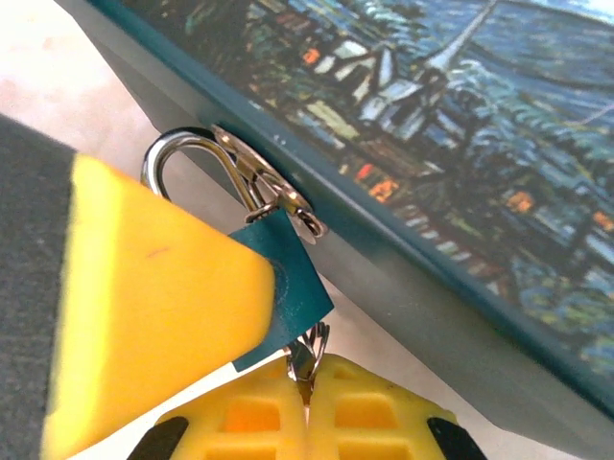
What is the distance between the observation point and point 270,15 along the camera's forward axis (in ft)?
0.24

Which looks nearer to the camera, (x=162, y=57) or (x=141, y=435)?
(x=162, y=57)

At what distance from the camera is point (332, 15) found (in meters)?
0.07

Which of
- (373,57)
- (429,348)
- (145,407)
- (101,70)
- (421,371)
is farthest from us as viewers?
(101,70)

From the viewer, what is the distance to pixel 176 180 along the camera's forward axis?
0.15 m

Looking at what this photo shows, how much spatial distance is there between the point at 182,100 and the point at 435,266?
6.2cm

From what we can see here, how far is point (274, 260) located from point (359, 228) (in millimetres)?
21

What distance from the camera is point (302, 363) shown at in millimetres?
83

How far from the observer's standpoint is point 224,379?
0.13 meters

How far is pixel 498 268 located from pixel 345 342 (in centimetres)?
8.0

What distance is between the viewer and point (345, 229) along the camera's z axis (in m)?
0.07

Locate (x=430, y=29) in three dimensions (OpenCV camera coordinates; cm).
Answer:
(2.2, -3.7, 6.8)

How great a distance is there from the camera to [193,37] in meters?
0.07

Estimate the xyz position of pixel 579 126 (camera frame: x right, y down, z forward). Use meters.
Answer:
(0.044, -0.017, 0.060)

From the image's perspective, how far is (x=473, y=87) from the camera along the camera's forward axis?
0.06 meters

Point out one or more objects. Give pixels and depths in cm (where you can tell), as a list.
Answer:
- Starry Night lid (432, 114): 6.3 cm
- silvery hasp (270, 187): 7.3 cm
- key (309, 353): 8.4 cm
- silvery shackle (183, 149)

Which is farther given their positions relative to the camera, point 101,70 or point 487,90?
point 101,70

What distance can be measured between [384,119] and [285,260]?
3.4cm
